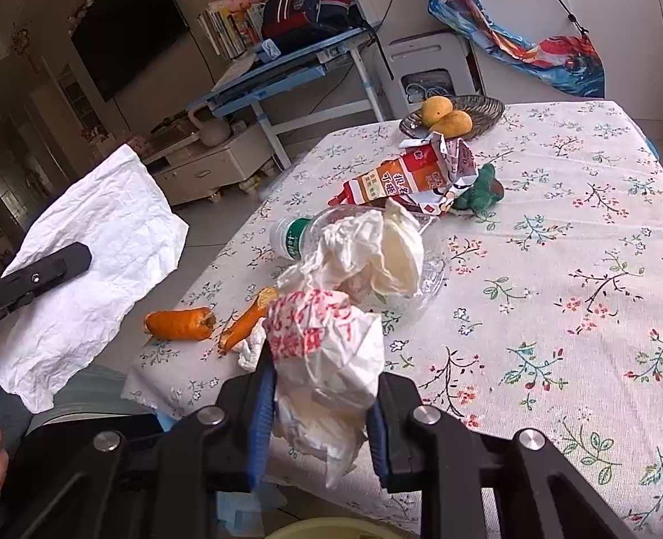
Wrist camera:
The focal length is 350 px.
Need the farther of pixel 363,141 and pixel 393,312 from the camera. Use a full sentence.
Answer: Of the pair pixel 363,141 and pixel 393,312, the one farther out is pixel 363,141.
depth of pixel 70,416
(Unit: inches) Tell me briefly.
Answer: The image puts pixel 70,416 at a depth of 15.7 inches.
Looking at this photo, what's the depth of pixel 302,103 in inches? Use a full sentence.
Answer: Relative to the camera, pixel 302,103 sits at a depth of 63.3 inches.
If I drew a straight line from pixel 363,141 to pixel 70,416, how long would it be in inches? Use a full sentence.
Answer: A straight line from pixel 363,141 to pixel 70,416 would be 25.3 inches long.
